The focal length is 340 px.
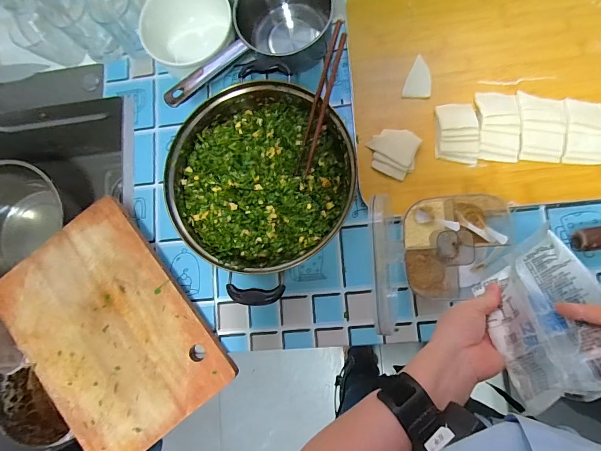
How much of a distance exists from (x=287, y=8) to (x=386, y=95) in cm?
21.8

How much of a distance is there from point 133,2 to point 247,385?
111.8 cm

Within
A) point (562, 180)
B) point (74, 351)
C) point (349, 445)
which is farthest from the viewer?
point (74, 351)

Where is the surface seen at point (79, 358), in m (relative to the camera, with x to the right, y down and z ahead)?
(-0.331, 0.199, 0.521)

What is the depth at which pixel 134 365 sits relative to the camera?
51.3 centimetres

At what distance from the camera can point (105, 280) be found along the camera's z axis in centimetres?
53.8

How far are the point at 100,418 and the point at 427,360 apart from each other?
0.483 metres

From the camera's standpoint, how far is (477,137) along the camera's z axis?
48.1 centimetres

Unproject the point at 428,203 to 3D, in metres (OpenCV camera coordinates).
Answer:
(0.178, -0.030, 0.461)

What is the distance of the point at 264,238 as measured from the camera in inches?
19.61

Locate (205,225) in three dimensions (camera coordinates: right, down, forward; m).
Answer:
(-0.138, 0.000, 0.498)

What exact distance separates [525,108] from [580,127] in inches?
2.96

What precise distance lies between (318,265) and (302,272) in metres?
0.026

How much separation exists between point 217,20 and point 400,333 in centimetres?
60.3

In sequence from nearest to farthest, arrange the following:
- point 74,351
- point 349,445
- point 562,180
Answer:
point 349,445, point 562,180, point 74,351

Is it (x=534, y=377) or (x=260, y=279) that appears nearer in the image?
(x=534, y=377)

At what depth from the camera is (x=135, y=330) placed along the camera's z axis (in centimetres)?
52.3

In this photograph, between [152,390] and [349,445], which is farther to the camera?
[152,390]

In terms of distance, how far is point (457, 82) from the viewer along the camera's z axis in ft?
1.657

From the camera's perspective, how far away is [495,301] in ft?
1.182

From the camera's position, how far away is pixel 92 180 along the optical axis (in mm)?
824

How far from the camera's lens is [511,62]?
1.629 feet

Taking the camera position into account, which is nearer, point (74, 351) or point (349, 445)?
point (349, 445)
